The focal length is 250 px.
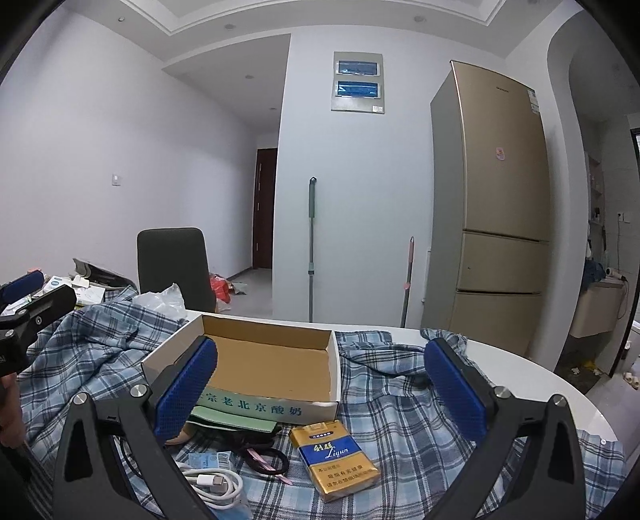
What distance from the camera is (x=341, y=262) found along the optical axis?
4.672 feet

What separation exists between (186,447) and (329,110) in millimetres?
1593

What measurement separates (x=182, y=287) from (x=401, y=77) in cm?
176.8

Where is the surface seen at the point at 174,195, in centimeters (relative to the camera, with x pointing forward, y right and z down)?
(205.0, -141.8, -70.4)

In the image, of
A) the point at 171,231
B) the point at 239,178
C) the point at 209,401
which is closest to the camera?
the point at 209,401

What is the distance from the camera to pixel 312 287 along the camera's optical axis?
4.822 feet

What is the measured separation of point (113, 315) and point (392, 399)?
17.94 inches

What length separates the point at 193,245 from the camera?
1.039m

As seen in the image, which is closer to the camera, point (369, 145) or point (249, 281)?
point (369, 145)

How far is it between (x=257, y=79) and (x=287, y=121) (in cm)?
131.1

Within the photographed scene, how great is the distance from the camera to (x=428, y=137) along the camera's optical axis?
122.0 centimetres

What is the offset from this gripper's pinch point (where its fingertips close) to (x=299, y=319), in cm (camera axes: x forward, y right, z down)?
(138.9, -12.4, 28.8)

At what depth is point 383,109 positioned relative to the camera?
1.224 meters

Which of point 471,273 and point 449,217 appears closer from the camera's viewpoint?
point 471,273

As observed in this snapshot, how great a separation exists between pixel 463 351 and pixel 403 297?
1.058 metres

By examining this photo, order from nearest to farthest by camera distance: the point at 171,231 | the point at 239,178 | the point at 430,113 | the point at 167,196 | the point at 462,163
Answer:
the point at 462,163, the point at 171,231, the point at 430,113, the point at 167,196, the point at 239,178

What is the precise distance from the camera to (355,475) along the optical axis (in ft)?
0.482

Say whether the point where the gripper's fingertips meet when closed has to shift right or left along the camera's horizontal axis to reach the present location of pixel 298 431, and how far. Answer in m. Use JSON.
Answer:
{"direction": "left", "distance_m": 0.021}

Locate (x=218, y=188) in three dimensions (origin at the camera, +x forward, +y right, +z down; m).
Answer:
(2.882, -1.298, -1.018)

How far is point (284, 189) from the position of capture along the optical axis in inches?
55.07

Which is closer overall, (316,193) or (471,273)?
(471,273)

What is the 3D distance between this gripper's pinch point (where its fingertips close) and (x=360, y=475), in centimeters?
14.1

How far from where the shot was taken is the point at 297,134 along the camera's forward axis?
132.7 centimetres

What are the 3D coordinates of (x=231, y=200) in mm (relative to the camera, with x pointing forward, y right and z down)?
(3276, -1253, -954)

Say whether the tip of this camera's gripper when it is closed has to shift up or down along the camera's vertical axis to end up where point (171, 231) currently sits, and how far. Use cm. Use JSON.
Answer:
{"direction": "up", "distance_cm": 20.0}

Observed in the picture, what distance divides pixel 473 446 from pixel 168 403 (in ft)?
0.848

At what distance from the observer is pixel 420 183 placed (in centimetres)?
128.3
